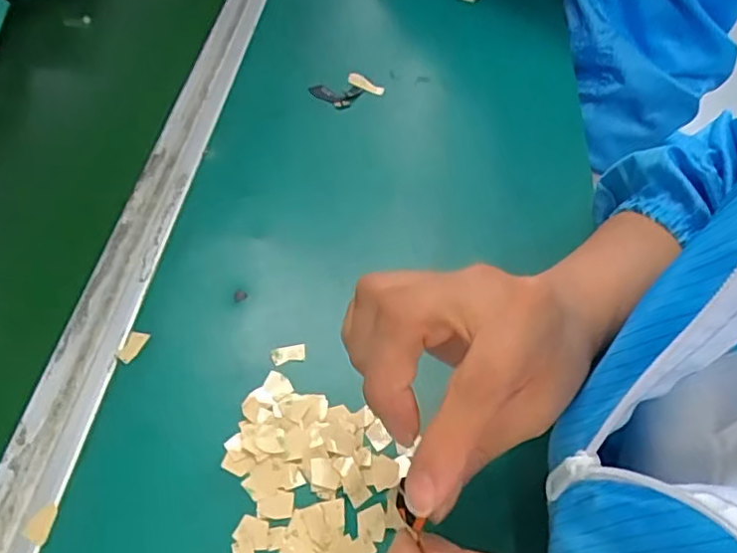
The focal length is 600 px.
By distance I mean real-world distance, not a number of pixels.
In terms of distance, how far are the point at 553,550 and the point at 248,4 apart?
55.3 centimetres

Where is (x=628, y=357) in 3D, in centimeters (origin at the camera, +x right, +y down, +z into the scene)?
(10.2, 3.2, 23.3)

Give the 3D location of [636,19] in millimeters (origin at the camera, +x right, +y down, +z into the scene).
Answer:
(276, -265, 610)

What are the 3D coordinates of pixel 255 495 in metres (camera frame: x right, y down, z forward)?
(-0.058, 0.112, 0.311)

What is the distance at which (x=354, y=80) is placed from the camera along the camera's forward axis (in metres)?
0.53

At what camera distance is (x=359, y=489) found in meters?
0.31

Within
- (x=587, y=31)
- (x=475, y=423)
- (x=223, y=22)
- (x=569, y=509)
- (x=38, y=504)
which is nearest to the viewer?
(x=475, y=423)

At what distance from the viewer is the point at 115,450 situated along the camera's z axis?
322 mm

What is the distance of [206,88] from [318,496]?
349 mm

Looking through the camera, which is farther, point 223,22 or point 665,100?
point 665,100

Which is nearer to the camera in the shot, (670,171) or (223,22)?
(670,171)

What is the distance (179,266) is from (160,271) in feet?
0.04

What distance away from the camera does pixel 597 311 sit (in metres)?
0.28

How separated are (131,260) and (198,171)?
0.09 m

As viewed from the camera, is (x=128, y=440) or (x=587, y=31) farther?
(x=587, y=31)

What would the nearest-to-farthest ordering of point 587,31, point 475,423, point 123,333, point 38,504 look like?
point 475,423
point 38,504
point 123,333
point 587,31

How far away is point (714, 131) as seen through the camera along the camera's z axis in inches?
13.78

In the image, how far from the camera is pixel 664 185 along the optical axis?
0.34m

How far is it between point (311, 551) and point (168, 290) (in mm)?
183

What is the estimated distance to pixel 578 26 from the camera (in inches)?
24.77

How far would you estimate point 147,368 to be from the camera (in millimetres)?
351

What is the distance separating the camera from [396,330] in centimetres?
19.4
